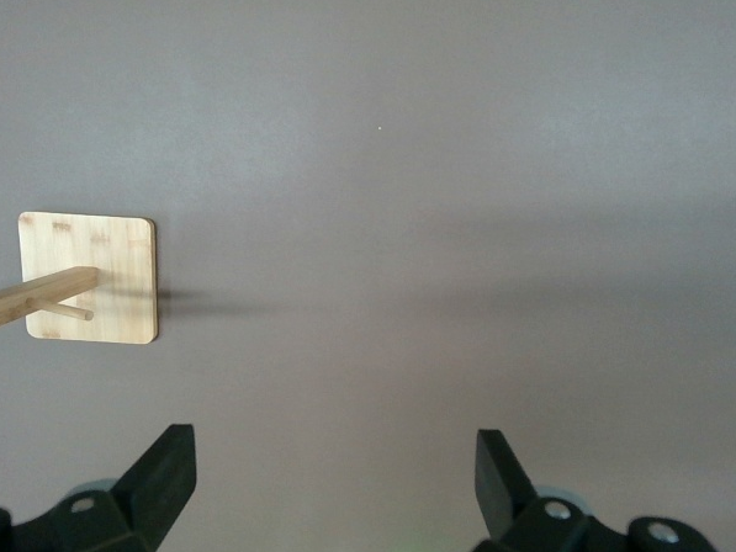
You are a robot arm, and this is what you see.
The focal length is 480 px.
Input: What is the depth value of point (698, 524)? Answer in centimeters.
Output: 68.1
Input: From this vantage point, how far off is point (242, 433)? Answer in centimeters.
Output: 64.4
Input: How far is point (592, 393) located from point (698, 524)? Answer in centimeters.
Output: 26.4
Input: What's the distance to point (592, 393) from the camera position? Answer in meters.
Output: 0.640
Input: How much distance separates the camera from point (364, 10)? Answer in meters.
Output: 0.543
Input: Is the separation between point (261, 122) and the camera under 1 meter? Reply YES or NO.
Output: YES
